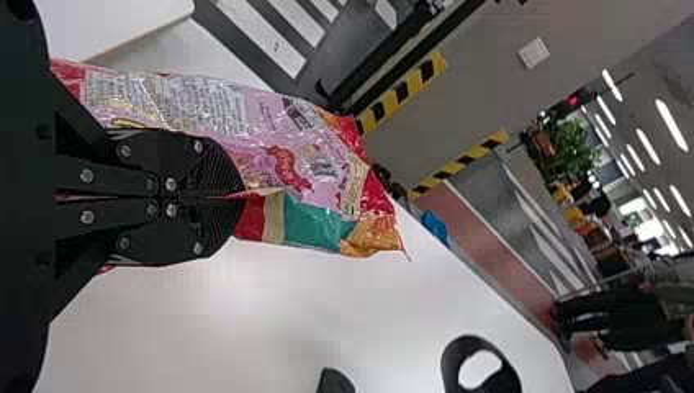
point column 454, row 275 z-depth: 75 centimetres
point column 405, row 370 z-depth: 50 centimetres
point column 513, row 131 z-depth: 219 centimetres
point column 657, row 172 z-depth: 579 centimetres
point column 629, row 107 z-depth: 541 centimetres
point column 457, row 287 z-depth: 73 centimetres
